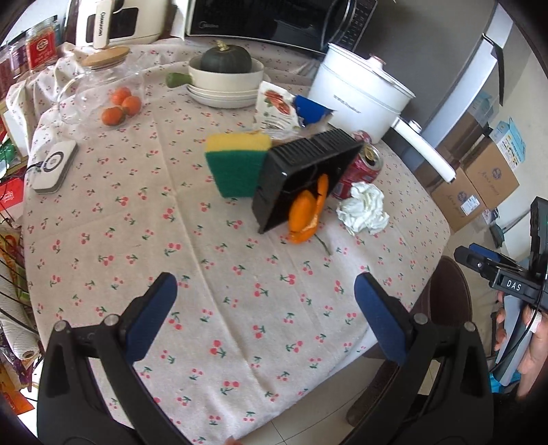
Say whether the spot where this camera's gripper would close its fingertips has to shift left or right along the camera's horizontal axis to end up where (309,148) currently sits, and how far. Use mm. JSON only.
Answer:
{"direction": "right", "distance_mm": 38}

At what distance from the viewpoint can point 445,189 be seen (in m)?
0.948

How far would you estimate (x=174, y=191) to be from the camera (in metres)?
0.240

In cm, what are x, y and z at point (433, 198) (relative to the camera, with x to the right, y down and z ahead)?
(108.6, -11.2, 103.5)

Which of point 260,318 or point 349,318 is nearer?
point 260,318

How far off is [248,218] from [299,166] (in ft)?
0.379

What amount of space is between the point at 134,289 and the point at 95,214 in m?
0.106

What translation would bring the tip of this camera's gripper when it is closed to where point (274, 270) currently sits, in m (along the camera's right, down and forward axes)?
(0.011, 0.025, 0.092)

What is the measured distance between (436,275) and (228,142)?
0.518 m

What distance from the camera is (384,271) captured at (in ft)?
0.805

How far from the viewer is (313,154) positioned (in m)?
0.164

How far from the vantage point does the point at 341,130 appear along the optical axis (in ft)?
0.650

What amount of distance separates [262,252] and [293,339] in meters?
0.100

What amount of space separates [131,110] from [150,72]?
0.126m

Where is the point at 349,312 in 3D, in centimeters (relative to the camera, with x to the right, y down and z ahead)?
(10.0, 11.5, 21.6)

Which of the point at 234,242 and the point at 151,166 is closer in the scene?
the point at 234,242

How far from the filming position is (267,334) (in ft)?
0.600

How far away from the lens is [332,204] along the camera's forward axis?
287 mm

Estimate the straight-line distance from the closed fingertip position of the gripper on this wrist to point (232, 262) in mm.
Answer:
91

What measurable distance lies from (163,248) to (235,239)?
80mm

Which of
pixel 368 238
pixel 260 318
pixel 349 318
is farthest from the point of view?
pixel 368 238

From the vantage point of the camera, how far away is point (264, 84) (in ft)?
0.812

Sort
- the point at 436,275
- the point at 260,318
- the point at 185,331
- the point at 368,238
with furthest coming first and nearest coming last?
the point at 436,275 > the point at 368,238 > the point at 260,318 > the point at 185,331

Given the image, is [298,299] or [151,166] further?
[151,166]

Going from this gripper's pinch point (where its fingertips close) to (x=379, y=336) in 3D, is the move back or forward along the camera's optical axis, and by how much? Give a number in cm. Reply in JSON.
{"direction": "back", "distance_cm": 5.8}

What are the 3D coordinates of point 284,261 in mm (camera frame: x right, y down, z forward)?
(22, 51, 232)

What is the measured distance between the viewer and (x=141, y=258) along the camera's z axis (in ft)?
0.610
